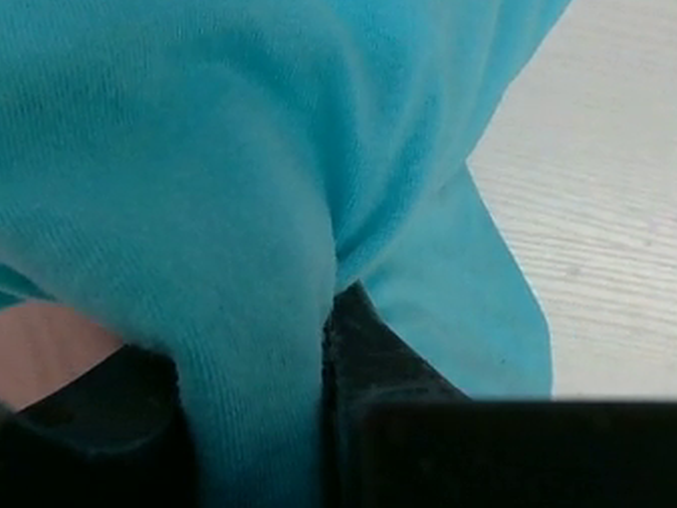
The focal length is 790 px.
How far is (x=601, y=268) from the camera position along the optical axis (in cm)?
32.5

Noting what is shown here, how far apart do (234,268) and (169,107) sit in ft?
0.083

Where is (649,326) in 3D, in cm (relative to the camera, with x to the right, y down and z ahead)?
(12.6, 2.9, 32.5)

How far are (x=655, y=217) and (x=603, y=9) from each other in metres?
0.088

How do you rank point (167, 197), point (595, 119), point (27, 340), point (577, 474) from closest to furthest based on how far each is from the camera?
point (577, 474) → point (167, 197) → point (27, 340) → point (595, 119)

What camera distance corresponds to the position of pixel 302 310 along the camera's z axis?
9.7 cm

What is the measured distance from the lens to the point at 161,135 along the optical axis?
103 millimetres

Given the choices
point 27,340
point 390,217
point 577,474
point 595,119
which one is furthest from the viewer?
point 595,119

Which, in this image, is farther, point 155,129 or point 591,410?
point 155,129

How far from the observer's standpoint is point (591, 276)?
12.81 inches

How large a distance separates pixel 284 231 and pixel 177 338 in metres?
0.019

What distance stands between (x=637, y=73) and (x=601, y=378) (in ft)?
0.411

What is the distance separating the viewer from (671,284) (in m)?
0.324

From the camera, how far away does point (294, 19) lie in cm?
11.9

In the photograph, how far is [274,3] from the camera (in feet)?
0.386

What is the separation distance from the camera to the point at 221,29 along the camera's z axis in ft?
0.368

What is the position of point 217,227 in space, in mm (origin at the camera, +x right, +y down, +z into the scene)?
(-15, -3, 98)

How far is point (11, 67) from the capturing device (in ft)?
0.329

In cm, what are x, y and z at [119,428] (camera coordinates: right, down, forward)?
(-2.0, 1.6, 7.2)

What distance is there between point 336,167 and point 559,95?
22.4cm

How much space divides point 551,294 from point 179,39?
248 mm

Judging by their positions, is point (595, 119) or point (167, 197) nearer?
point (167, 197)

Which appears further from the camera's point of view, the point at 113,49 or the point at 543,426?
the point at 113,49
